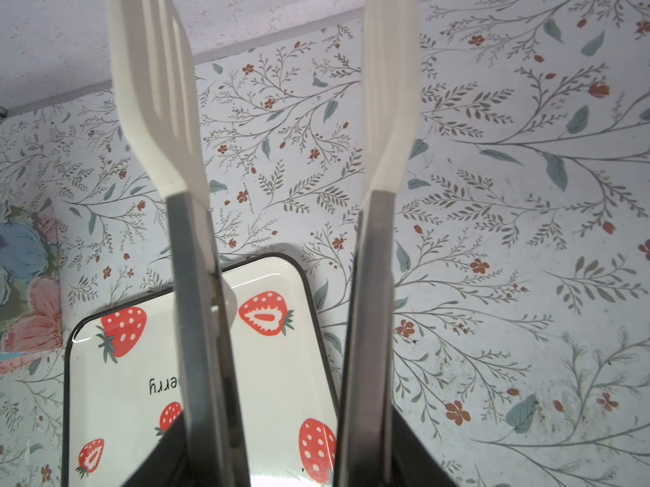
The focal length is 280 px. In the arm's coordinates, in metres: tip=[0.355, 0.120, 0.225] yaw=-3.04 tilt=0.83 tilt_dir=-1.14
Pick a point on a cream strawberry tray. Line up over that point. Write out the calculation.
Cream strawberry tray: at (121, 405)
Where the gripper would land: (354, 348)
Gap right in the image ≈ -0.291 m
Gap up in the image ≈ -0.069 m
Image right, in the arm's axes = (cos(yaw), sin(yaw)) = (cos(-3.04), sin(-3.04)) = (-0.995, -0.101)
Image up, in the arm's axes = (-sin(yaw), cos(yaw)) = (0.101, -0.995)
Move = gap right * image right + gap up * image up = -0.291 * (-0.995, -0.101) + (-0.069) * (0.101, -0.995) = (0.283, 0.098) m
Goal = tip + move = (0.355, 0.120) + (0.283, 0.098) = (0.638, 0.218) m
Length of the move = sqrt(0.283^2 + 0.098^2) = 0.299 m
Lined up already (within 0.02 m)? 0.299 >= 0.02, so no
